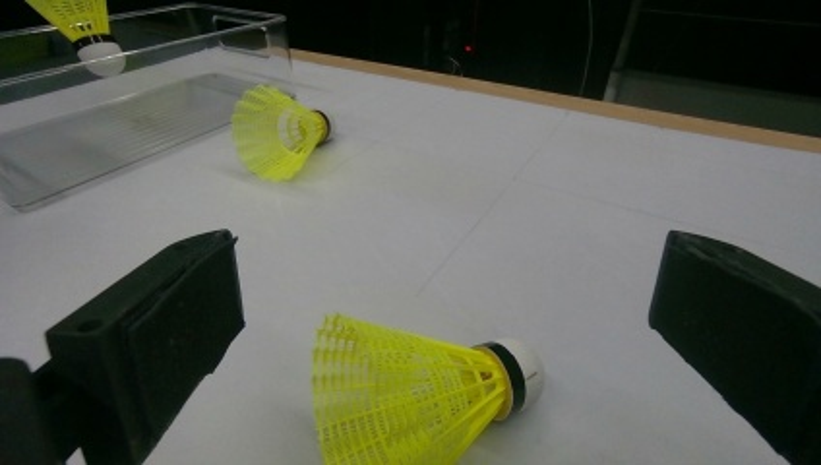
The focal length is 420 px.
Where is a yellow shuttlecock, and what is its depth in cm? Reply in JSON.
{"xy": [454, 392], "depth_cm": 12.5}
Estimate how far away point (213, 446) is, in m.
0.15
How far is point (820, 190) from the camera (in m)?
0.29
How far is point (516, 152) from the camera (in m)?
0.33
